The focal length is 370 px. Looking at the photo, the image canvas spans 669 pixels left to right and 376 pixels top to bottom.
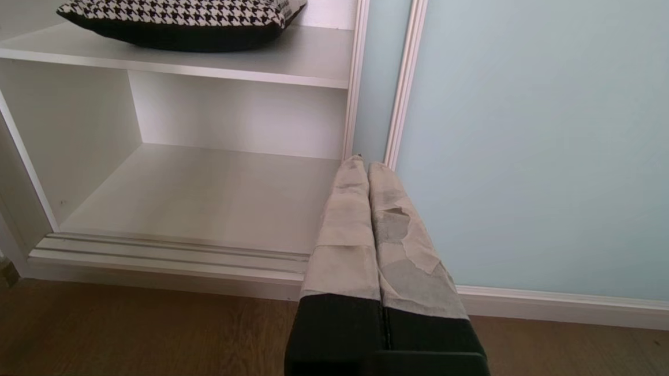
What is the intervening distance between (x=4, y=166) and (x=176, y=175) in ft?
1.450

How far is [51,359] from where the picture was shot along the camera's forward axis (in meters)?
0.749

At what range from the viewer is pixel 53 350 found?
0.765 meters

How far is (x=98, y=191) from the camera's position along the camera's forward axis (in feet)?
3.573

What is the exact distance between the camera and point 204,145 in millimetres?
1335

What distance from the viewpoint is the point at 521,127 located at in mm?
663

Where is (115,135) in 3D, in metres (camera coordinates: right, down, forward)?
(-0.692, -0.167, 1.162)

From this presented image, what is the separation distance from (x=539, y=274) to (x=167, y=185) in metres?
1.055

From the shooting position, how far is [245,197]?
1.122 metres

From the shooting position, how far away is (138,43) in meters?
0.744

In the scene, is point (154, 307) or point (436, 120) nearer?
point (436, 120)

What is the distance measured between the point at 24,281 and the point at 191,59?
704mm

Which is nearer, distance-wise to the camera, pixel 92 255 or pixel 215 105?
pixel 92 255

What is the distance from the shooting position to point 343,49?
2.918ft

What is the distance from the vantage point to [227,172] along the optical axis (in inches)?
48.12

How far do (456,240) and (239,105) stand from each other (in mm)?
818

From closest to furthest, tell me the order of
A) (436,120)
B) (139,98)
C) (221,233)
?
1. (436,120)
2. (221,233)
3. (139,98)

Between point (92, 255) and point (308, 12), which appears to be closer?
point (92, 255)

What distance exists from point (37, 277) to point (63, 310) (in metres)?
0.145

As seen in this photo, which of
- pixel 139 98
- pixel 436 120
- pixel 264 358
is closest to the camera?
pixel 436 120

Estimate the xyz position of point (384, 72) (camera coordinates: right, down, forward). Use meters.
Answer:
(0.082, -0.192, 0.619)

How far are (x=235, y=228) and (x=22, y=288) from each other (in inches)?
20.54

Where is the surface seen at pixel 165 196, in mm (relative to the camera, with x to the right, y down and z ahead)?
(-503, 25, 1095)
